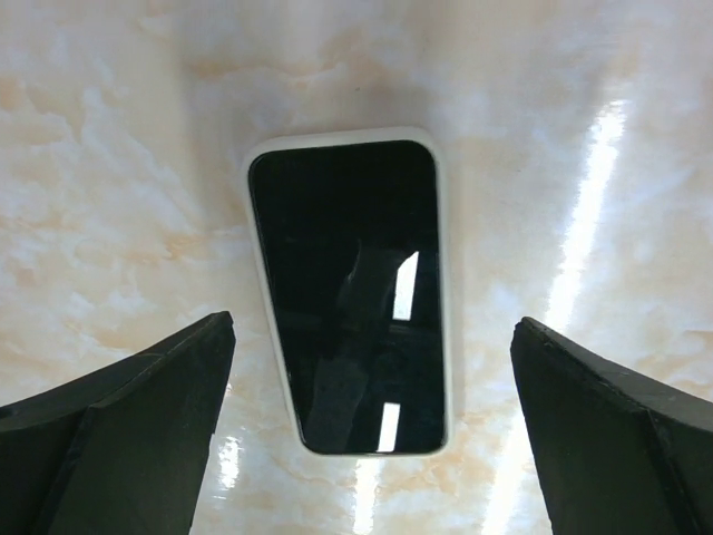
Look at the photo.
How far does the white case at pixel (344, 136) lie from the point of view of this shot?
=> 176 millimeters
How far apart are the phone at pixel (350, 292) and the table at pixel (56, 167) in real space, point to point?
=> 128 millimeters
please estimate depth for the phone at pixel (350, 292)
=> 193 millimeters
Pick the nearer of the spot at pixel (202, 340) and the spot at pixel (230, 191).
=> The spot at pixel (202, 340)
